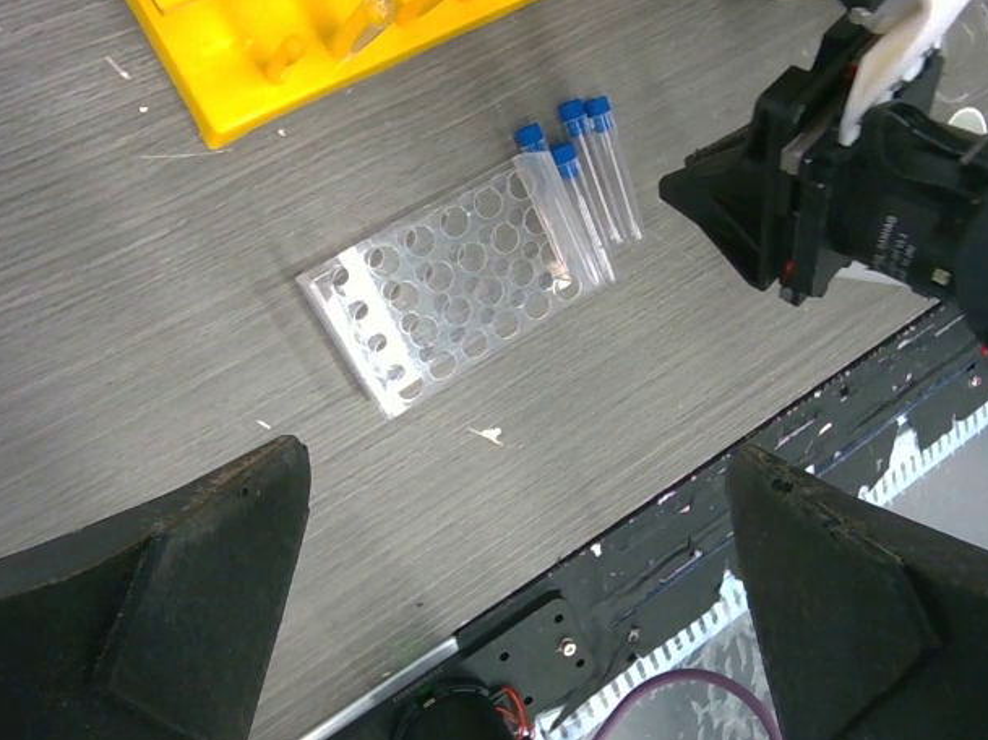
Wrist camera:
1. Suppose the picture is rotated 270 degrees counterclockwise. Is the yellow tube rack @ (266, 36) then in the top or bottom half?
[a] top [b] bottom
a
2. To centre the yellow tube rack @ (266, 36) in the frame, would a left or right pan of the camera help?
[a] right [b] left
b
